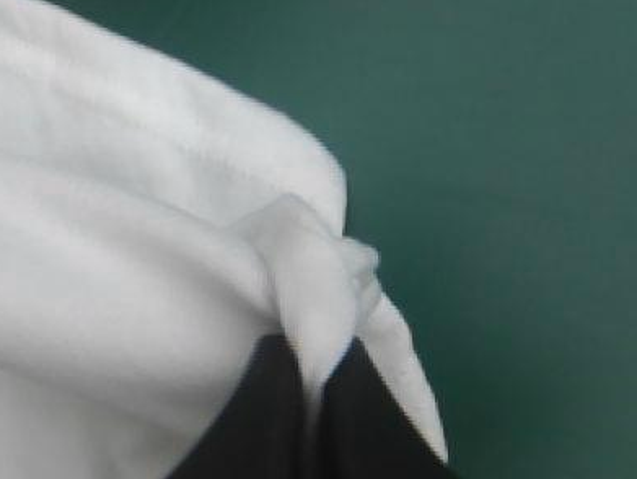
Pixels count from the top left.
How far away does the point at 456,287 sit from the point where this was shot? Give it in cm. No need to be exact.
20 cm

I'd like the distance from the camera to the point at 491,52. Give it in cm. No need to be exact.
20 cm

how far away is the point at 380,251 from the camera in this shot
Give it in cm. No need to be exact.
20 cm

